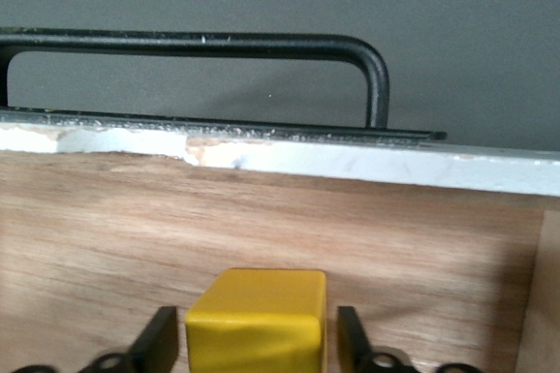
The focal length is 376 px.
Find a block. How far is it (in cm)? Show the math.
Pixel: (257, 349)
Edges: (187, 347), (326, 347)
Size in the image = 326 - 187 = 139 px
True size ≈ 4.9 cm
Distance from the camera = focal length × true size / size in the image = 376 × 4.9 / 139 = 13.3 cm
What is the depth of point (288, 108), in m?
0.274
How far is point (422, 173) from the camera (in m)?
0.092
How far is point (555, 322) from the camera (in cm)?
14.1
